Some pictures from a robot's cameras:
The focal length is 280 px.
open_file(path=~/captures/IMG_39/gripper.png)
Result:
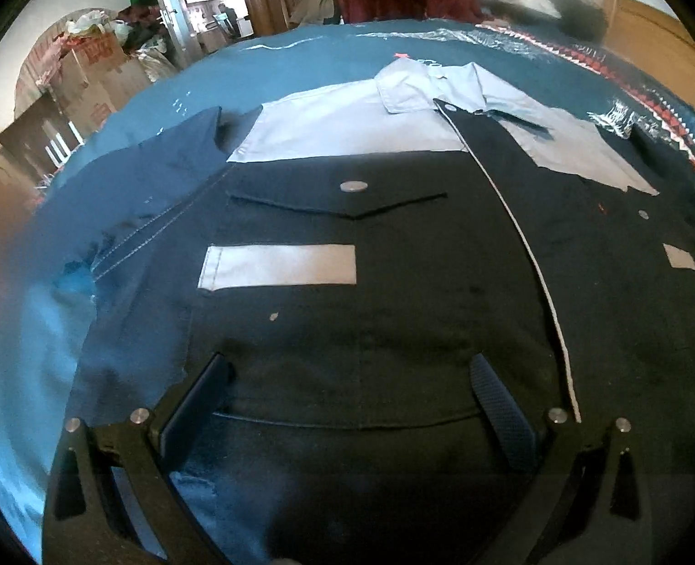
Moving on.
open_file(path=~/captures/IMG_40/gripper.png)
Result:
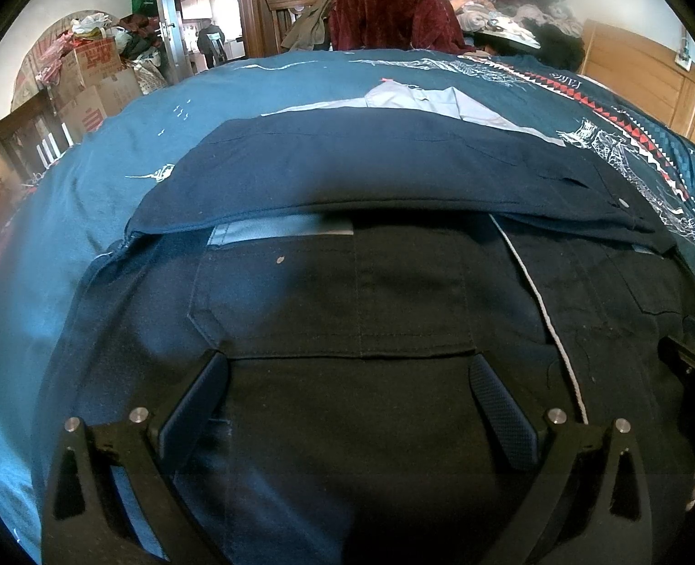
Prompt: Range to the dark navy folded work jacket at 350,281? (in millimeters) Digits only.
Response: 114

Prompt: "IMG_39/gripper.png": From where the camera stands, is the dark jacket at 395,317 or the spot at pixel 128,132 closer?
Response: dark jacket at 395,317

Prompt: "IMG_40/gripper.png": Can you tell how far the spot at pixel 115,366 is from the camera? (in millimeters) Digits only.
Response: 93

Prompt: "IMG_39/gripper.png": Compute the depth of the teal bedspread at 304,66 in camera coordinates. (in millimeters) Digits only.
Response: 312

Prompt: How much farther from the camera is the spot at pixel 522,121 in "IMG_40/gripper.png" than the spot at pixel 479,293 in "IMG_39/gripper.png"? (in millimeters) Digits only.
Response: 180

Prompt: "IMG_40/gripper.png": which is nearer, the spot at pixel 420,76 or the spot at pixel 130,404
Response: spot at pixel 130,404

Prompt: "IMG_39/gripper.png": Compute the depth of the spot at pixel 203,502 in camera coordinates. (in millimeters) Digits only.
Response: 69

